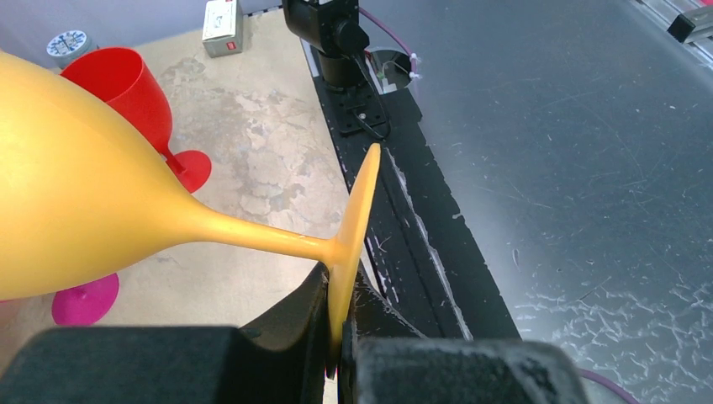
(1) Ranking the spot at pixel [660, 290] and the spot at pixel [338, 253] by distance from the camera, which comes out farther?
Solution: the spot at pixel [660, 290]
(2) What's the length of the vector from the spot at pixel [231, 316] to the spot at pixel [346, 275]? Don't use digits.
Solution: thirteen inches
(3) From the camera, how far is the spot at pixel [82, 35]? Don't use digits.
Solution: twenty-one inches
